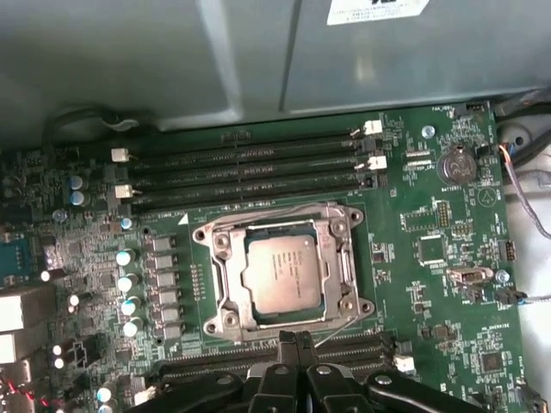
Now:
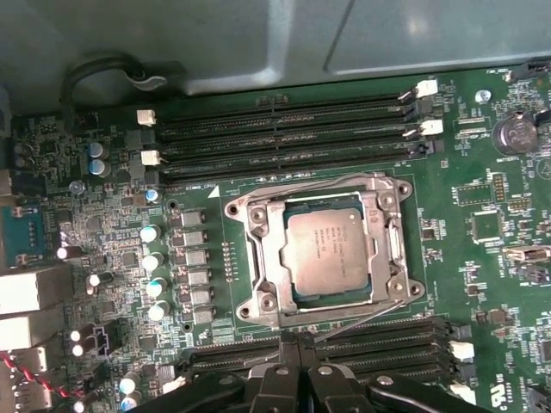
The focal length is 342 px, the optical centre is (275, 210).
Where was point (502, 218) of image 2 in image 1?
[446, 242]
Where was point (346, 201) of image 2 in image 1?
[302, 228]
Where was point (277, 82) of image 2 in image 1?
[239, 120]
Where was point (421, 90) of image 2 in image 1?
[368, 129]
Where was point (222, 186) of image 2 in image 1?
[191, 214]
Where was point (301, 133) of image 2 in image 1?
[262, 166]
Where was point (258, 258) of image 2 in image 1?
[222, 279]
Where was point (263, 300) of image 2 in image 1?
[227, 317]
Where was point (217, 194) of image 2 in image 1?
[186, 222]
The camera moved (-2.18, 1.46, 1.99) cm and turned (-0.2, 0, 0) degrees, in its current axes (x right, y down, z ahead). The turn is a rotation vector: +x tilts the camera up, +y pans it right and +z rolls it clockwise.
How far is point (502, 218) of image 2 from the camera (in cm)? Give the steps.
Match in image 1: (446, 242)
Lens distortion: small
With the camera's turn undone = (446, 242) rotated by (0.2, 0, 0) degrees = (446, 241)
Disparity in x = 446 − 502 = -56 px
Pixels from centre = 446 − 275 = 171 px
Depth = (focal length × move right − pixels from centre × move ahead) / disparity = (342 × (-2.18) − 171 × 1.99) / (-56) = (-745.56 − 340.29) / (-56) = -1085.85 / (-56) = 19.4 cm
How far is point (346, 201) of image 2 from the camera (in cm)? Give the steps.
Match in image 1: (302, 228)
Lens distortion: small
With the camera's turn undone = (302, 228) rotated by (0.2, 0, 0) degrees = (302, 227)
Disparity in x = 302 − 346 = -44 px
Pixels from centre = 302 − 275 = 27 px
Depth = (focal length × move right − pixels from centre × move ahead) / disparity = (342 × (-2.18) − 27 × 1.99) / (-44) = (-745.56 − 53.73) / (-44) = -799.29 / (-44) = 18.2 cm
